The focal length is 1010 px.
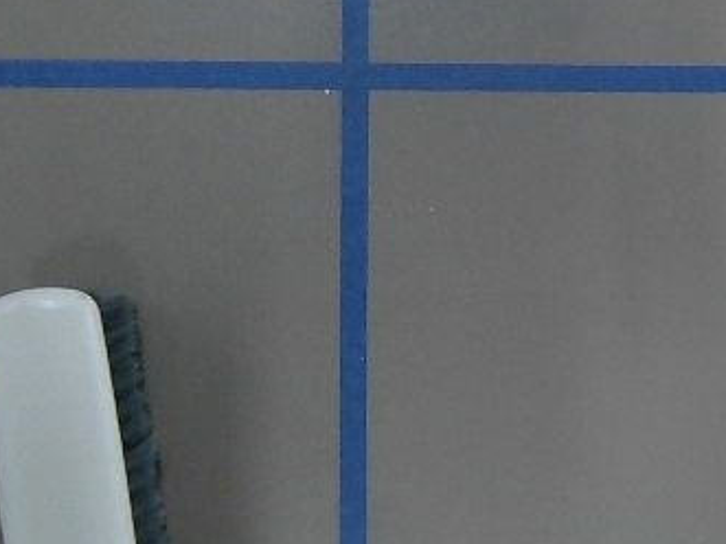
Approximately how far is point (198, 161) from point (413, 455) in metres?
0.132

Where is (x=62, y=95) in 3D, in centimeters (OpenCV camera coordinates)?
(-10.7, -6.3, 38.5)

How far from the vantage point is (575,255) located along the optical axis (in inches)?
14.48

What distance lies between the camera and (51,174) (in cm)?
38.2

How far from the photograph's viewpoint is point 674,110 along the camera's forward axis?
37.1cm

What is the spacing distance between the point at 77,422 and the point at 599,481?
0.590 feet

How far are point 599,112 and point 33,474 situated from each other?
0.230m

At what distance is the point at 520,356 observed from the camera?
0.365m

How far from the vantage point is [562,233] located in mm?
369

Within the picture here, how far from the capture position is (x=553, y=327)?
36.5 centimetres

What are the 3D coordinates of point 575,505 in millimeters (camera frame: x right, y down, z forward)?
(77, 85, 358)

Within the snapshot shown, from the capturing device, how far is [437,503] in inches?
14.21

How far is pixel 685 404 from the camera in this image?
0.359m

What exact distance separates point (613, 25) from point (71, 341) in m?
0.220

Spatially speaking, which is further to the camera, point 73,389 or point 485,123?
point 485,123

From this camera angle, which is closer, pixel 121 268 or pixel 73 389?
pixel 73 389

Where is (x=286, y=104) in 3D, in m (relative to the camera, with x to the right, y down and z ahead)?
(-0.027, -0.061, 0.380)

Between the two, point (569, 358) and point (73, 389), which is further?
point (569, 358)

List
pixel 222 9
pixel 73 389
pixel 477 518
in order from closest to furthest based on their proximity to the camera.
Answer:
pixel 73 389 < pixel 477 518 < pixel 222 9

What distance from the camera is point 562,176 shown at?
371mm

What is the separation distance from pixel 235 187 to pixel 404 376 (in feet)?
0.301

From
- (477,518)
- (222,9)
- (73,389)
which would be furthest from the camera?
(222,9)
